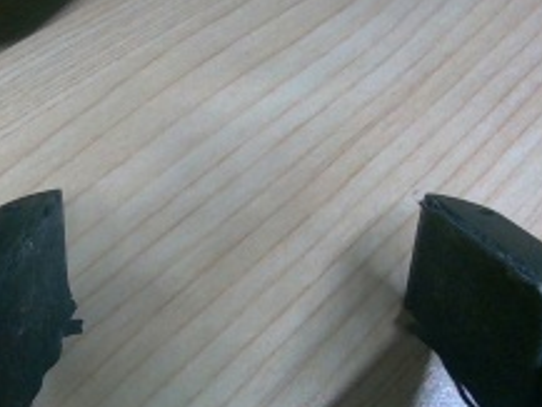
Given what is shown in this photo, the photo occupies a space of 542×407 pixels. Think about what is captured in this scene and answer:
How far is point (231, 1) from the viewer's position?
14.6 cm

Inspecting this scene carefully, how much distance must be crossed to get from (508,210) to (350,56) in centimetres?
5.2

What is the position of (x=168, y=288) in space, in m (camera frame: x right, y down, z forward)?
(-0.020, 0.017, 0.104)

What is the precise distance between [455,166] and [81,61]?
0.092m

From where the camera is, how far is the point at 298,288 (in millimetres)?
108

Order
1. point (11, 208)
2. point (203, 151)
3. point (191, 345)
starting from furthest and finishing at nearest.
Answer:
point (203, 151)
point (191, 345)
point (11, 208)

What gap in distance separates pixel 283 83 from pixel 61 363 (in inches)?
3.21

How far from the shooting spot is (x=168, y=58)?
13.4 centimetres

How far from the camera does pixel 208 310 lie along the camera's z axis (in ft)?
0.339

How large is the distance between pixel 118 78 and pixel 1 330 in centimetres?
8.1

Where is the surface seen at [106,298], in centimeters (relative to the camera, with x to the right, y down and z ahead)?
(-3.2, 1.8, 10.2)

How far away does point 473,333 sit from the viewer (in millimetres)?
83

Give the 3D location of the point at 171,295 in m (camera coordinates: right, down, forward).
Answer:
(-0.020, 0.018, 0.104)

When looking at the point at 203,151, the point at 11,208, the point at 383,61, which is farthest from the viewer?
the point at 383,61

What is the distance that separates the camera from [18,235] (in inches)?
2.76

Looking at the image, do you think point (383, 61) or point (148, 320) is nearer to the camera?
point (148, 320)

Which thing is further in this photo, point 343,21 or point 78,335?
point 343,21

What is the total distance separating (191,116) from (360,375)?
0.067m

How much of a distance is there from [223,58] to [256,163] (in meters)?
0.032

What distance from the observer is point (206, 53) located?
136mm

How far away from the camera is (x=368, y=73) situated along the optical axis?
0.139 metres

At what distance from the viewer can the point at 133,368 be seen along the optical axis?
0.314 feet

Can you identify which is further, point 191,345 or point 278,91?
point 278,91
